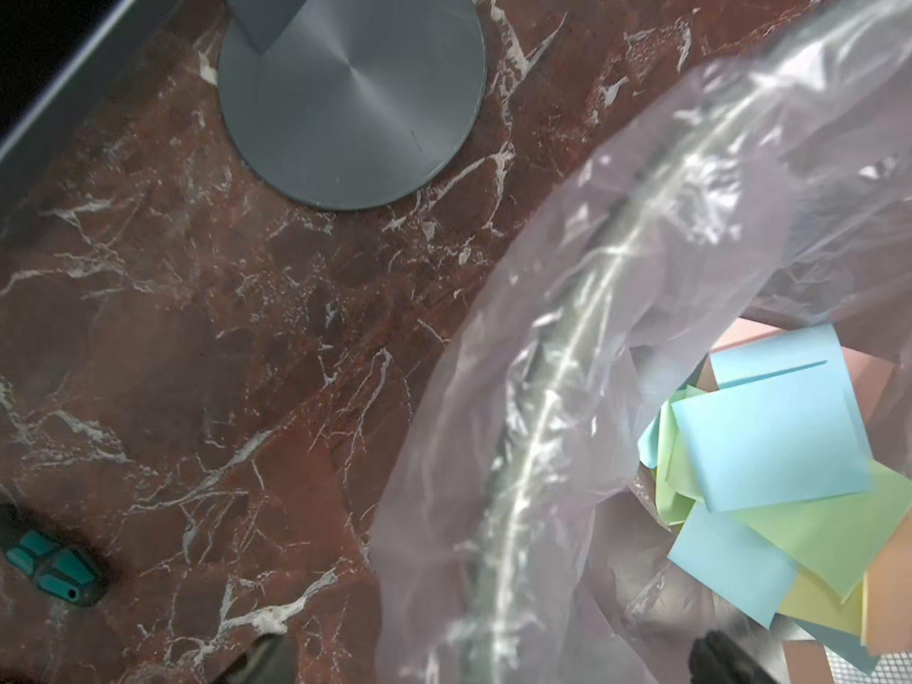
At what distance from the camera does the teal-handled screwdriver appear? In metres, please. 0.323
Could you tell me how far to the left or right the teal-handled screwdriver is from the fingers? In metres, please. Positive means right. -0.286
